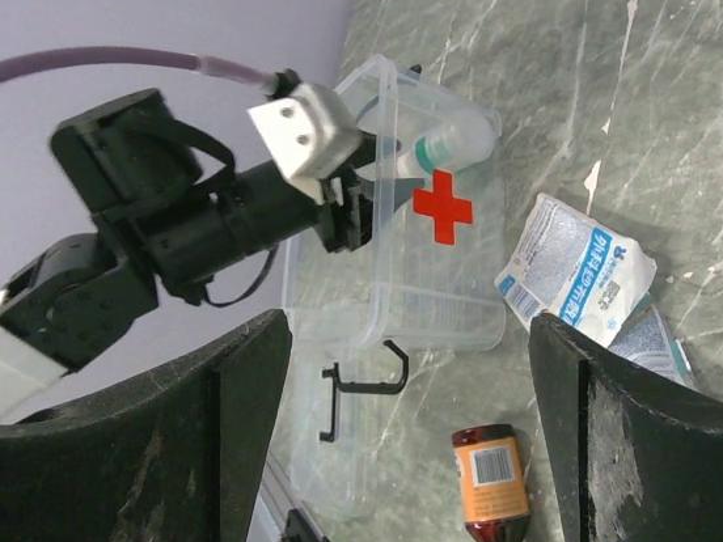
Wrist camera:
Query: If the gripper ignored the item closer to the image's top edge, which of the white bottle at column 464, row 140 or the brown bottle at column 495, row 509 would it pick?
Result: the brown bottle
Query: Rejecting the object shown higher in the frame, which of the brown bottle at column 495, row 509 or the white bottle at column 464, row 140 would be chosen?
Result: the brown bottle
